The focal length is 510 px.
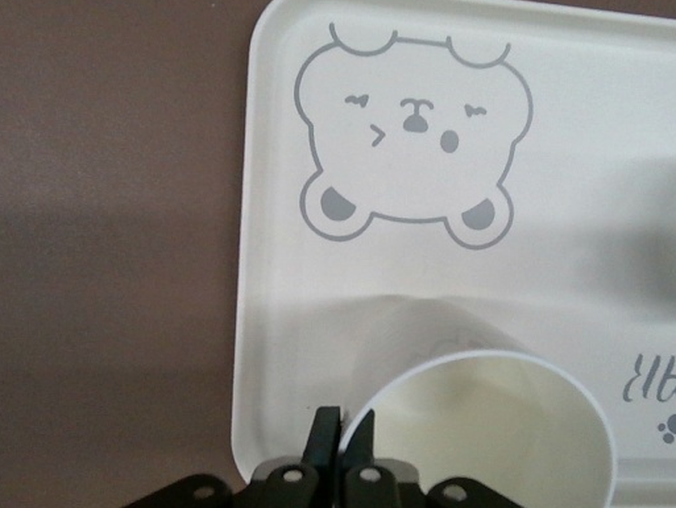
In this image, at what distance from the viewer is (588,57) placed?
0.22 m

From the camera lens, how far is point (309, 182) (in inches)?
8.65

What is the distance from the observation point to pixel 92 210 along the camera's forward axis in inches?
8.69

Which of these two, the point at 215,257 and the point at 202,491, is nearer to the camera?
the point at 202,491

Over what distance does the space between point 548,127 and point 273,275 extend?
5.42 inches

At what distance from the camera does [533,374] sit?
0.19m

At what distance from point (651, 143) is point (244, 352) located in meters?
0.20

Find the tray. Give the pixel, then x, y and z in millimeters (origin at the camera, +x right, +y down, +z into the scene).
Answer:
[609,112], at (122, -63, 221)

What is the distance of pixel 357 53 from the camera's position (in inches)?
8.52

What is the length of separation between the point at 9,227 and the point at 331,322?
5.46 inches

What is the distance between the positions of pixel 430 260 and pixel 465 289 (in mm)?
21

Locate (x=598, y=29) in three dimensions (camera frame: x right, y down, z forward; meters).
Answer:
(0.113, -0.097, 0.214)

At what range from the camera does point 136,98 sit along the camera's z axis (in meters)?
0.22

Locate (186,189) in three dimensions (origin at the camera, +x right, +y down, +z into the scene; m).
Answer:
(-0.064, -0.027, 0.221)

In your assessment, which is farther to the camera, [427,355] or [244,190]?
[244,190]

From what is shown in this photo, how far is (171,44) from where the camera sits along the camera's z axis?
0.712ft

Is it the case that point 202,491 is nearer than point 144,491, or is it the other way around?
point 202,491

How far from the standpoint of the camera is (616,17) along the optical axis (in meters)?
0.21
